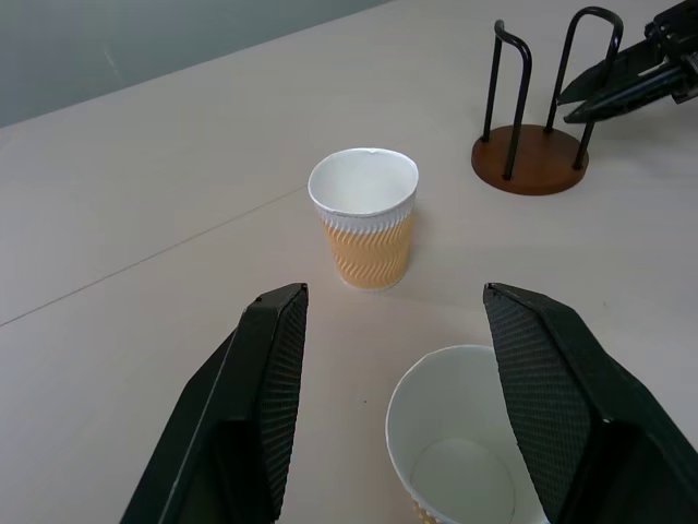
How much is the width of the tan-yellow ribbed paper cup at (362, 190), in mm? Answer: In reality, the tan-yellow ribbed paper cup at (362, 190) is 63 millimetres wide.
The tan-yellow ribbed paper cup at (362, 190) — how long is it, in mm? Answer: The maximum extent of the tan-yellow ribbed paper cup at (362, 190) is roughly 97 millimetres.
